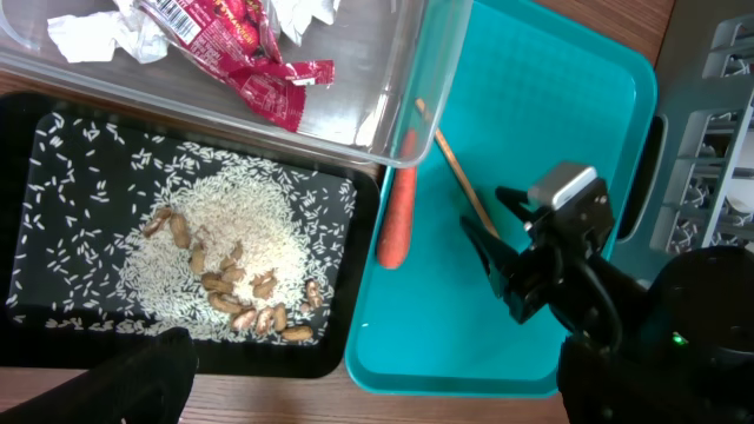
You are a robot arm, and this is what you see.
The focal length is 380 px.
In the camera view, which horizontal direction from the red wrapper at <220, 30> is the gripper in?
right

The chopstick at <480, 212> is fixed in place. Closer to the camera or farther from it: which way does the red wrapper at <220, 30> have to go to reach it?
farther

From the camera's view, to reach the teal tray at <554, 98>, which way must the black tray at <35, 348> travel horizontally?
right

